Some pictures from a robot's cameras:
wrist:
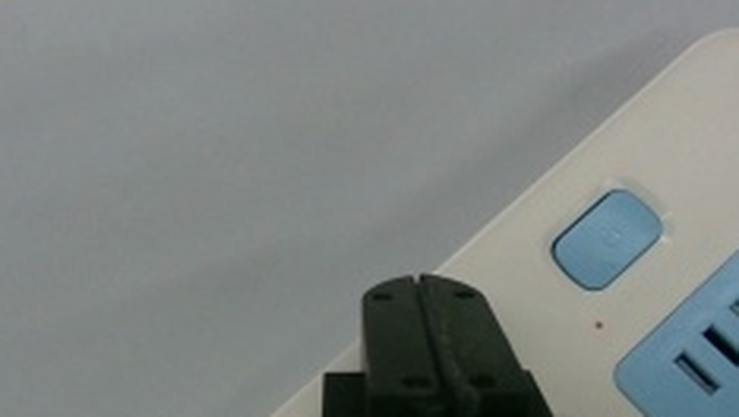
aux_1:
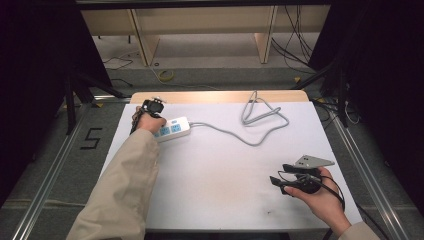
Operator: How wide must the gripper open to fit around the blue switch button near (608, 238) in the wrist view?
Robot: ~1.1 cm
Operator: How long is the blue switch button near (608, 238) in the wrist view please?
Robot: ~1.8 cm
